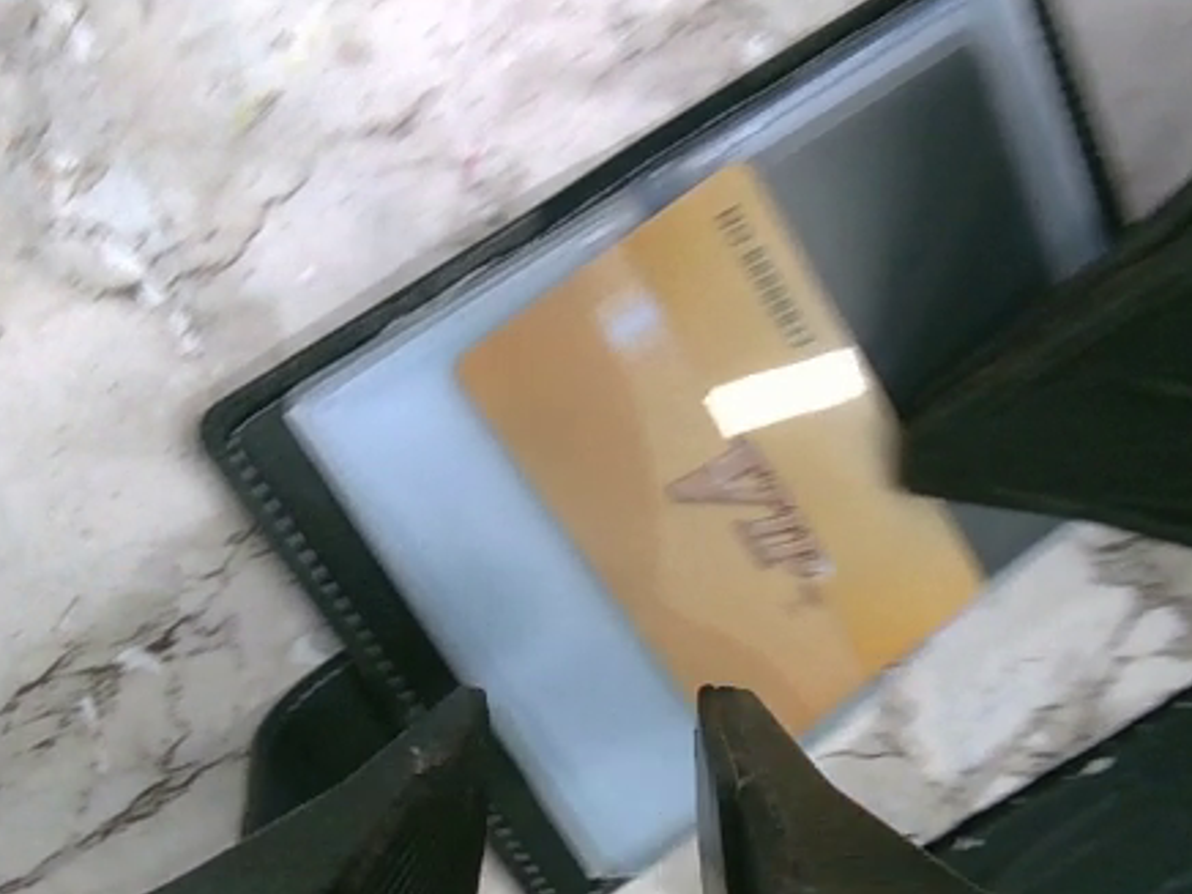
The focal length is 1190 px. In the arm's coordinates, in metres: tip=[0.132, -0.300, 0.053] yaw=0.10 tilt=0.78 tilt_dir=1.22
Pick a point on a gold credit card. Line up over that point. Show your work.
Gold credit card: pixel (676, 397)
Spot straight below the gripper: (502, 640)
Error right in the image ≈ 0.027 m
Error up in the image ≈ 0.038 m
Image right, in the arm's axes = (cos(yaw), sin(yaw)) = (cos(0.10), sin(0.10)) = (0.995, 0.100)
Image up, in the arm's axes = (-sin(yaw), cos(yaw)) = (-0.100, 0.995)
Move = error right × image right + error up × image up = 0.027 × (0.995, 0.100) + 0.038 × (-0.100, 0.995) = (0.023, 0.041) m
Goal = tip + move = (0.132, -0.300) + (0.023, 0.041) = (0.155, -0.259) m
Length of the move = √(0.023² + 0.041²) = 0.047 m
Already lined up (within 0.02 m)? 0.047 ≥ 0.02, so no
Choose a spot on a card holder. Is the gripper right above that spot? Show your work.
Card holder: pixel (395, 665)
Spot straight below the gripper: (502, 640)
Error right in the image ≈ -0.016 m
Error up in the image ≈ -0.002 m
Image right, in the arm's axes = (cos(yaw), sin(yaw)) = (cos(0.10), sin(0.10)) = (0.995, 0.100)
Image up, in the arm's axes = (-sin(yaw), cos(yaw)) = (-0.100, 0.995)
Move = error right × image right + error up × image up = -0.016 × (0.995, 0.100) + (-0.002) × (-0.100, 0.995) = (-0.016, -0.004) m
Goal = tip + move = (0.132, -0.300) + (-0.016, -0.004) = (0.116, -0.304) m
Length of the move = √((-0.016)² + (-0.004)²) = 0.016 m
Lined up (within 0.02 m)? 0.016 < 0.02, so yes
